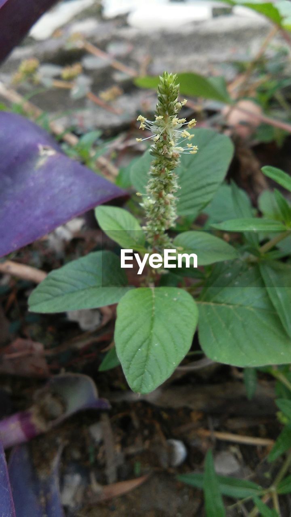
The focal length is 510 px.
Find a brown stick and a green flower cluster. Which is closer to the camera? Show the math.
Brown stick: pixel (236, 437), depth: about 24.4 cm
Green flower cluster: pixel (165, 162), depth: about 16.3 cm
Compare the depths: 16.3 < 24.4
Answer: green flower cluster
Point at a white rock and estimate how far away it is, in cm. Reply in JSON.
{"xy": [86, 318], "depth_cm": 25.5}
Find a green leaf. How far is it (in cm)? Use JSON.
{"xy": [154, 334], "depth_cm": 16.9}
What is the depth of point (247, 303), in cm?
19.1
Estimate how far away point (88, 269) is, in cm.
20.0
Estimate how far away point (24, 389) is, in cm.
25.8
